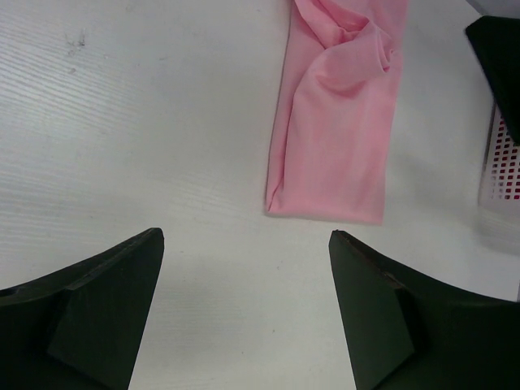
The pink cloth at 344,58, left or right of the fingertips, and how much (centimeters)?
right by 9.0cm
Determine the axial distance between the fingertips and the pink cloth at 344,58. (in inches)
8.7in
